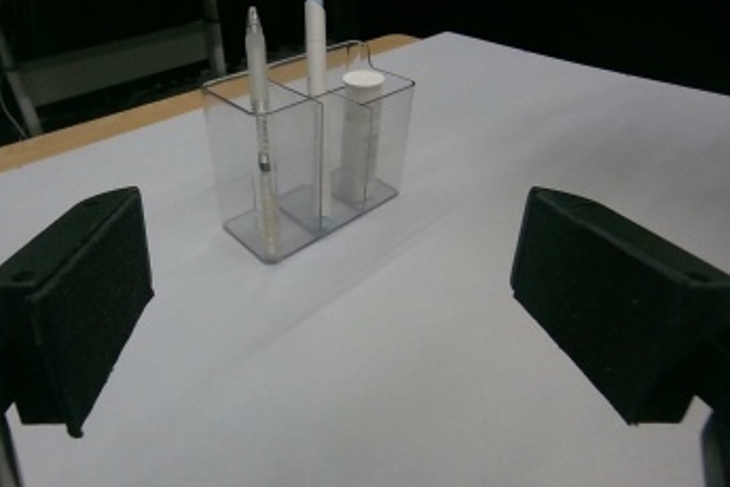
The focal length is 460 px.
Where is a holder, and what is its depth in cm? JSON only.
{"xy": [299, 185], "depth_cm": 27.2}
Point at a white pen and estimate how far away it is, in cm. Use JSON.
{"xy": [257, 47], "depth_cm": 26.8}
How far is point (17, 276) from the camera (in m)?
0.07
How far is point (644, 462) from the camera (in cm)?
19.0
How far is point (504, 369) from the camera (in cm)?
22.8
